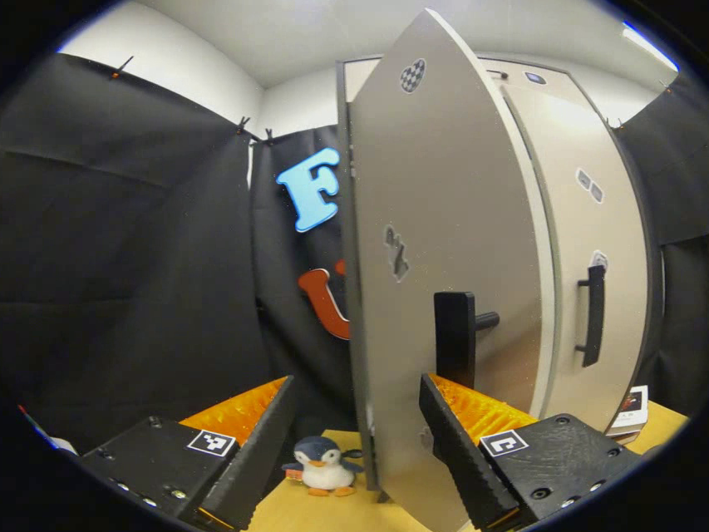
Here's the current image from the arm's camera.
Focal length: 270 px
[request] Give me the depth of pixel (303, 396). Report lengths in m.
[reply] 0.946 meters.
[request] What is the distance between the camera and pixel (149, 343)? Report lengths in m.
[reply] 0.525 meters.
[request] Camera-to-pixel (291, 117) range? Report lengths in m.
[reply] 1.255 meters.
[request] depth check: pixel (243, 374) beyond pixel (179, 357)? True or false?
[reply] True.
[request] depth of pixel (253, 100)
Report lengths in m.
[reply] 1.255 meters.
